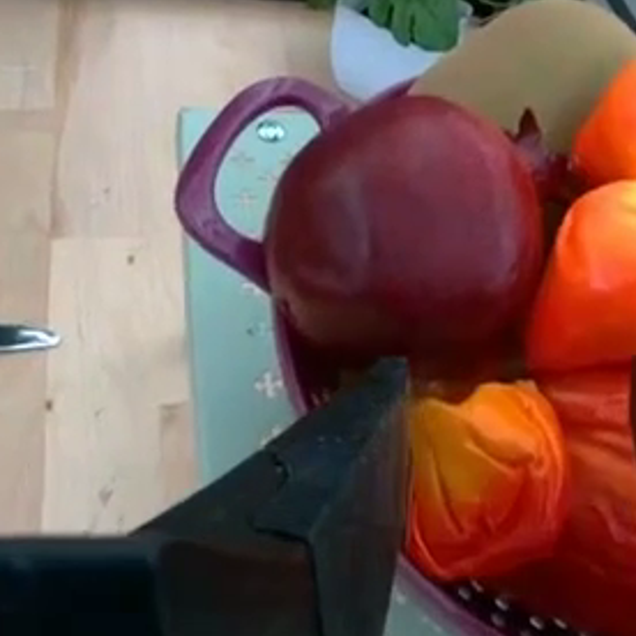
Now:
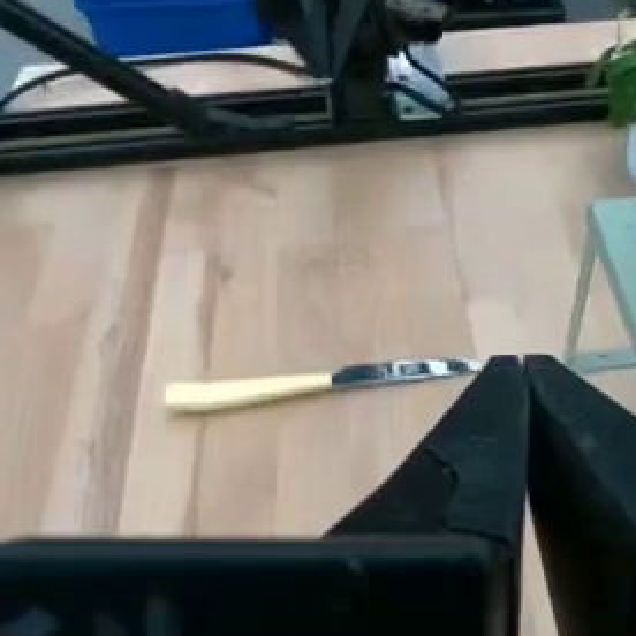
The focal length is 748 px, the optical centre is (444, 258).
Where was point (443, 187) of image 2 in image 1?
[62, 60]
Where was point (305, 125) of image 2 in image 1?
out of view
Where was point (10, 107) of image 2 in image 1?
out of view
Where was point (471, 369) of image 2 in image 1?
[33, 343]
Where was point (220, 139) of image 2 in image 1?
out of view
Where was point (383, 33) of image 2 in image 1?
out of view
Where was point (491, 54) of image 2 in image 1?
out of view
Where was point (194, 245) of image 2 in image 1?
out of view
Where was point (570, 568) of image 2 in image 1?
on the gripper
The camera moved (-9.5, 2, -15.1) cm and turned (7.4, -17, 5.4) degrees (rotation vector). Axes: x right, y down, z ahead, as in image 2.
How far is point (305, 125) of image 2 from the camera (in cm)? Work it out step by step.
Match in image 1: out of view, so can't triangulate
Estimated depth ≈ 68.9 cm
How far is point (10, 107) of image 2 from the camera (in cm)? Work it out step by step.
Match in image 1: out of view, so can't triangulate
Estimated depth ≈ 72.1 cm
